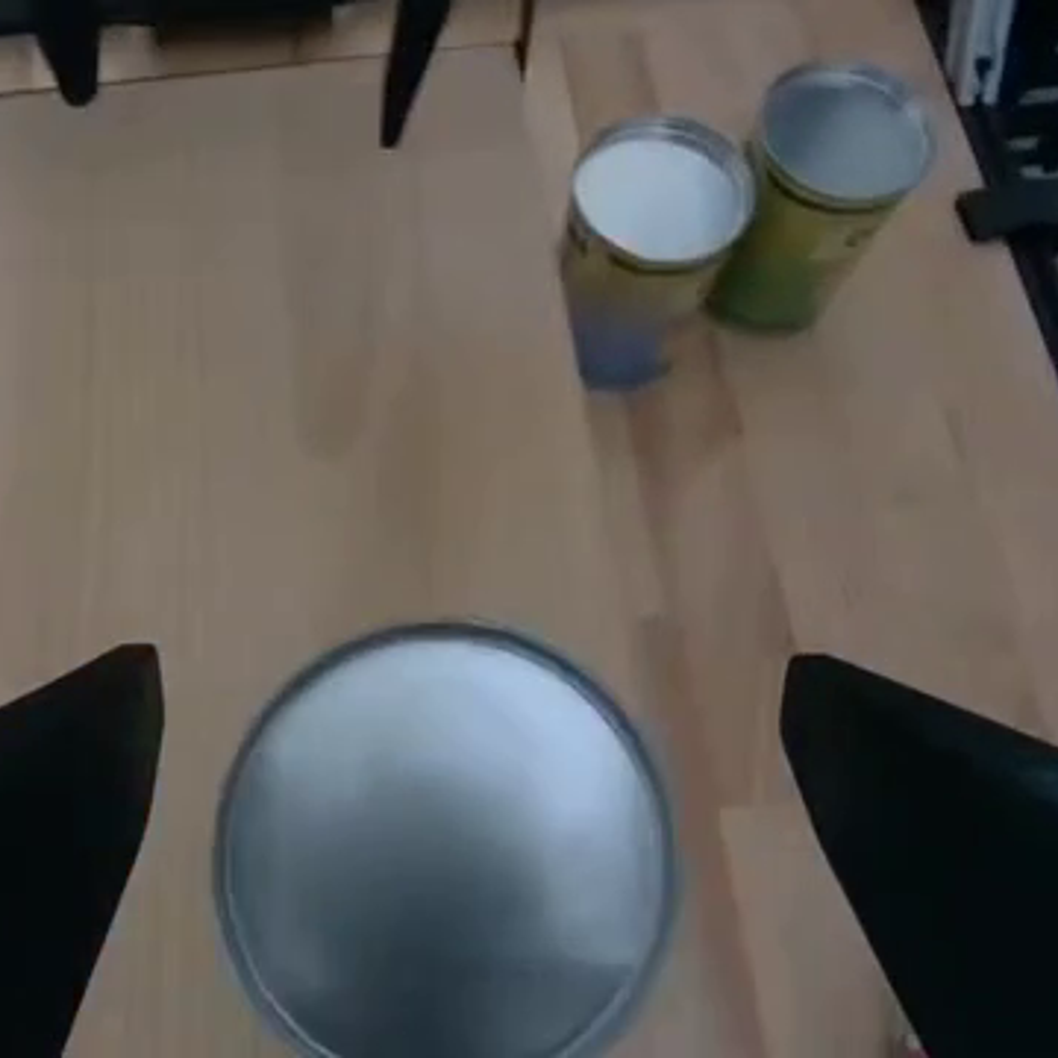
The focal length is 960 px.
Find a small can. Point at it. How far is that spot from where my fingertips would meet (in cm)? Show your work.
Where the fingertips would meet: pixel (497, 704), depth ≈ 11.0 cm
Small can: pixel (844, 148), depth ≈ 35.9 cm
Ahead = object depth - fingertip depth = 35.9 - 11.0 = 24.9 cm
Right of the fingertips ≈ 15.6 cm
Down from the fingertips ≈ -16.7 cm
Distance = sqrt(ahead^2 + right^2 + down^2) = sqrt(24.9^2 + 15.6^2 + (-16.7)^2) = 33.8 cm
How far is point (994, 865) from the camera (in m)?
0.08
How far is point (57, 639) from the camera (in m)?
0.25
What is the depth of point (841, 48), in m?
0.50
